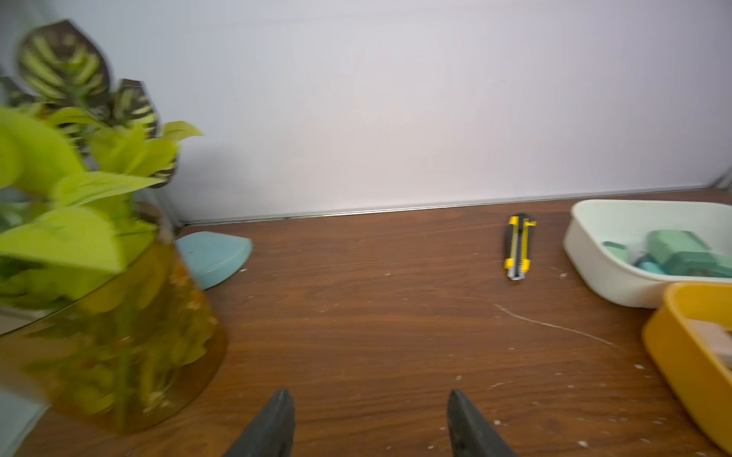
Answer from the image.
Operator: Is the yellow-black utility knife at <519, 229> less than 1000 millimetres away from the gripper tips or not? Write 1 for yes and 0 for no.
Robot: 1
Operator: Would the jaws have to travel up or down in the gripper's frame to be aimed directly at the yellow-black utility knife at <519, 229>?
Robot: down
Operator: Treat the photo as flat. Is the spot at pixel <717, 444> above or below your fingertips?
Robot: below
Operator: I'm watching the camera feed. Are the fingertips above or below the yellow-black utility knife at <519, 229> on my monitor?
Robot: below
